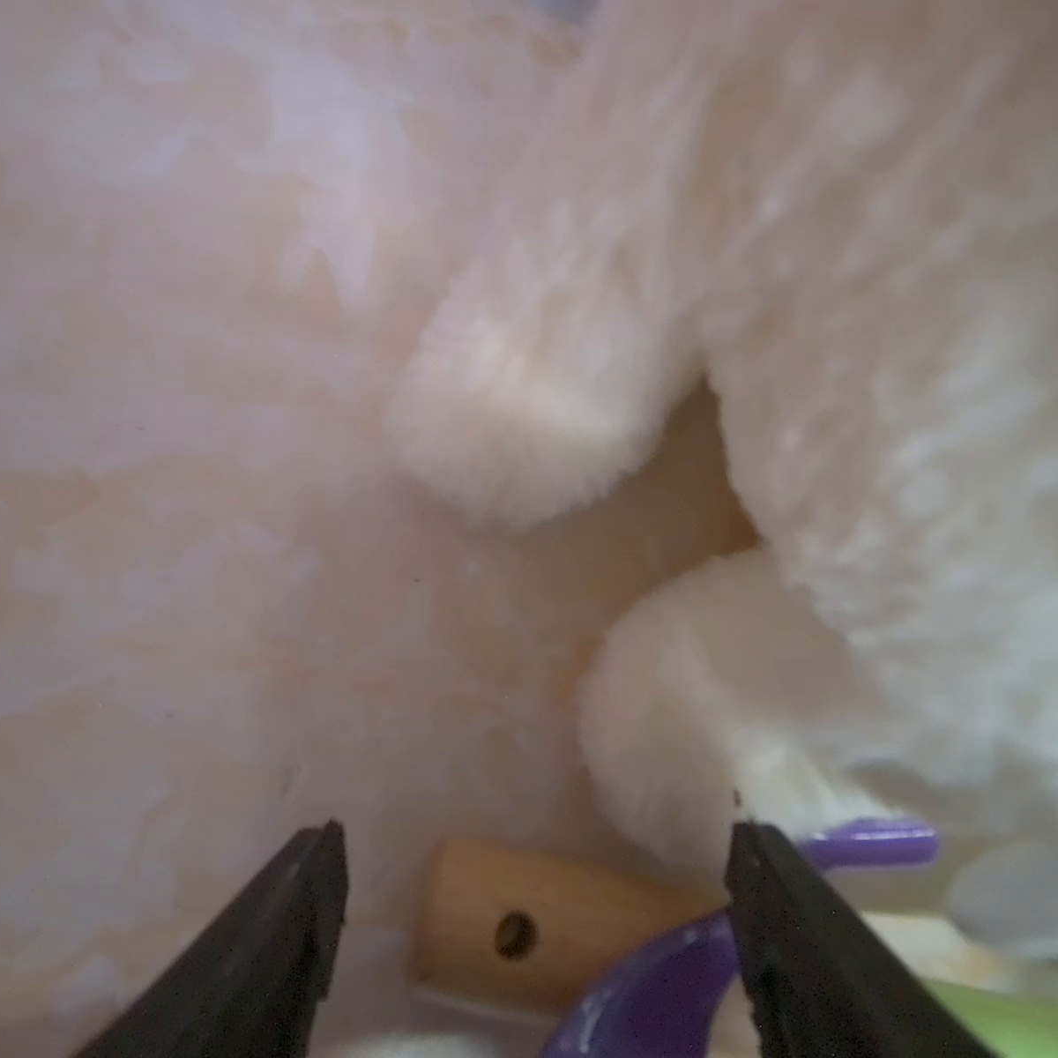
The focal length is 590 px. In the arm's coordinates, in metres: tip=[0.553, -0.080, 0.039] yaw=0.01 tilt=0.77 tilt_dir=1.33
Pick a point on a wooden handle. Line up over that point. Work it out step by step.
Wooden handle: at (525, 927)
Where the gripper would land: (515, 840)
Error right in the image ≈ 0.001 m
Error up in the image ≈ -0.012 m
Image right, in the arm's axes = (cos(yaw), sin(yaw)) = (cos(0.01), sin(0.01)) = (1.000, 0.010)
Image up, in the arm's axes = (-sin(yaw), cos(yaw)) = (-0.010, 1.000)
Move = error right × image right + error up × image up = 0.001 × (1.000, 0.010) + (-0.012) × (-0.010, 1.000) = (0.001, -0.012) m
New position = tip + move = (0.553, -0.080) + (0.001, -0.012) = (0.554, -0.092) m
Distance to move = √(0.001² + (-0.012)²) = 0.012 m
Already lined up (within 0.02 m)? 0.012 < 0.02, so yes
